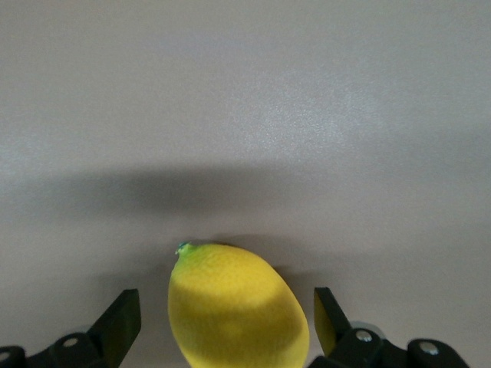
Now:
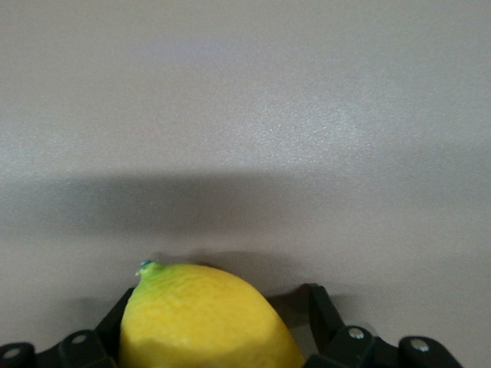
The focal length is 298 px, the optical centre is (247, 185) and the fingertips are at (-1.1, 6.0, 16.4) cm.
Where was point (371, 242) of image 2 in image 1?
[358, 223]
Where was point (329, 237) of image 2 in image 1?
[323, 221]
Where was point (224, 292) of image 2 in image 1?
[244, 262]
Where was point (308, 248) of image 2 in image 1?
[306, 230]
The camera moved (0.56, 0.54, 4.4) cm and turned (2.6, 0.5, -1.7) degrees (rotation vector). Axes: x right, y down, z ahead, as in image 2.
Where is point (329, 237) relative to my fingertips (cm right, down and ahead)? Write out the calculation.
Match in image 1: (323, 221)
Lens distortion: small
Corrected for the turn = (323, 221) rotated by (-2.6, -0.5, 1.7) degrees = (319, 237)
Shift in x = 319 − 329 = -10 px
Pixels from centre = 319 − 247 = 72 px
Depth = (focal length × move right − pixels from centre × move ahead) / shift = (298 × 0.56 − 72 × 4.4) / (-10) = (166.88 − 316.8) / (-10) = -149.92 / (-10) = 15.0 cm
Right of the camera = (x − centre x) × depth / focal length = (329 − 247) × 15.0 / 298 = 4.1 cm
Down from the camera = (y − centre y) × depth / focal length = (237 − 185) × 15.0 / 298 = 2.6 cm
From the fingertips = (right, down, depth) − fingertips = (4.1, 2.6, 15.0) − (-1.1, 6.0, 16.4) = (5.2, -3.4, -1.4) cm
Would the fingertips close on that exact spot? no
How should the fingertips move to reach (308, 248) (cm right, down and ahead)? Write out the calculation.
Match in image 1: (306, 230)
Lens distortion: small
Corrected for the turn = (306, 230) rotated by (-2.6, -0.5, 1.7) degrees = (302, 246)
Shift in x = 302 − 308 = -6 px, too small to triangulate
Estimated depth ≈ 14.9 cm
Right of the camera = (x − centre x) × depth / focal length = (308 − 247) × 14.9 / 298 = 3.0 cm
Down from the camera = (y − centre y) × depth / focal length = (248 − 185) × 14.9 / 298 = 3.2 cm
From the fingertips = (right, down, depth) − fingertips = (3.0, 3.2, 14.9) − (-1.1, 6.0, 16.4) = (4.1, -2.8, -1.5) cm
Would the fingertips close on that exact spot? no
